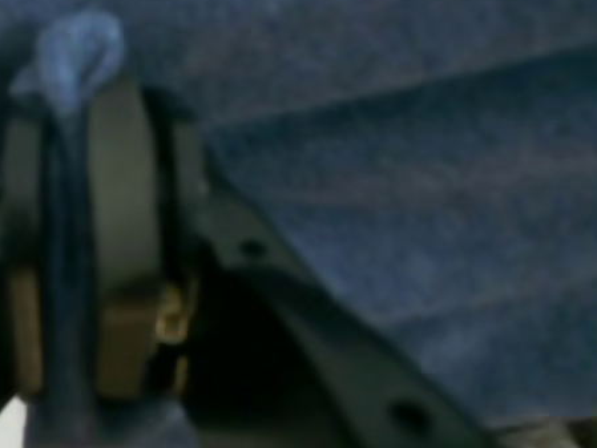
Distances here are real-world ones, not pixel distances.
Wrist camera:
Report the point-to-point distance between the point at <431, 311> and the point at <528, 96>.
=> ~4.0 centimetres
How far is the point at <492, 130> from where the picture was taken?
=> ~13.0 centimetres
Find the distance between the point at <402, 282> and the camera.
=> ~13.8 centimetres
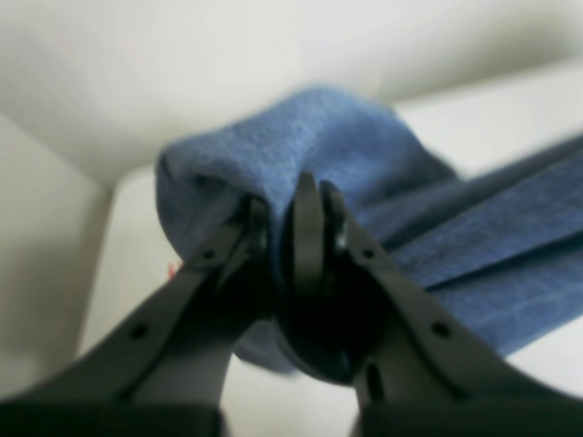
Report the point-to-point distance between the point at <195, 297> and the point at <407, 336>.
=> ~4.5 centimetres
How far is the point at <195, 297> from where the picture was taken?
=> ~7.2 centimetres
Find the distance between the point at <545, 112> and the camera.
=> ~46.6 centimetres
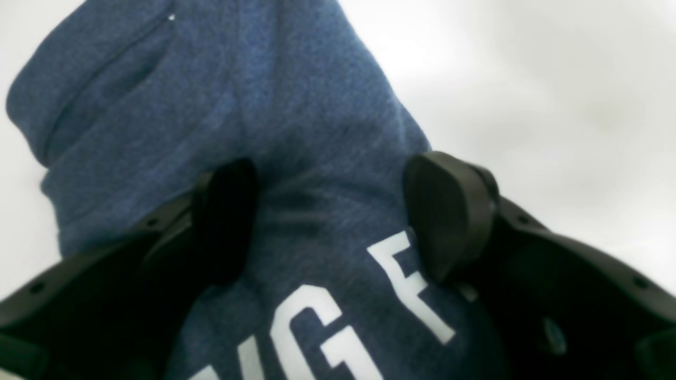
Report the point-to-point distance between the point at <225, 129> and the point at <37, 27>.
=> ~20.6 centimetres
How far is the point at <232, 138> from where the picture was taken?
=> ~10.4 centimetres
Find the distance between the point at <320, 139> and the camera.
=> ~9.9 centimetres
